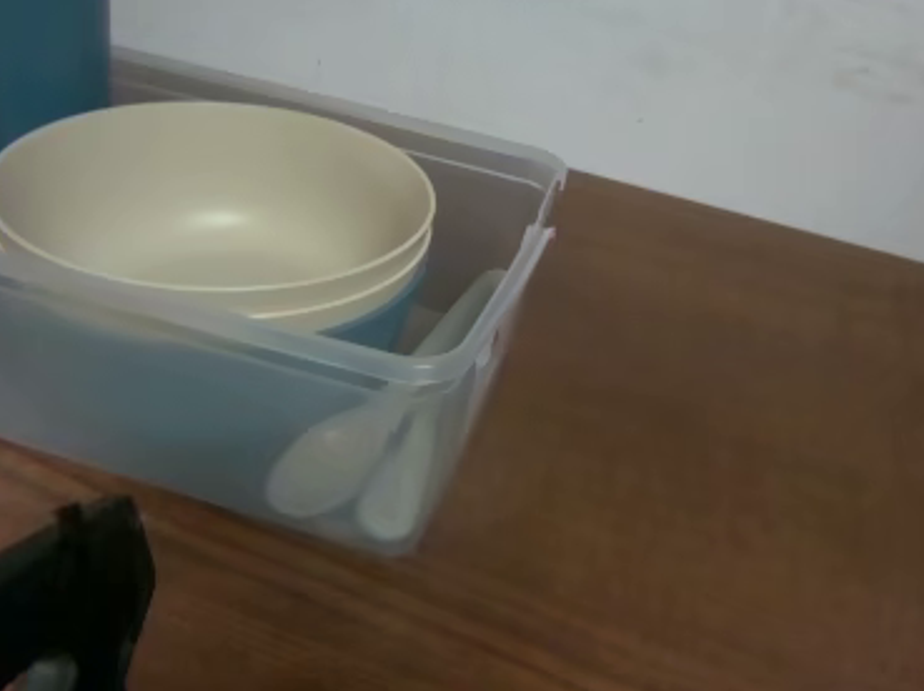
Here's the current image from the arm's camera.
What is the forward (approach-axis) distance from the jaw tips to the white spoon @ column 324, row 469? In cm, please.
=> 14.3 cm
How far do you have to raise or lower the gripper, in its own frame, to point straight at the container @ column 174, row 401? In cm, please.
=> down by 8.9 cm
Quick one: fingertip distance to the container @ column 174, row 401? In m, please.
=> 0.213 m
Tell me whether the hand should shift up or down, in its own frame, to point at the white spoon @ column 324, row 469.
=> down
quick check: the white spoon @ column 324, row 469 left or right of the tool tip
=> left
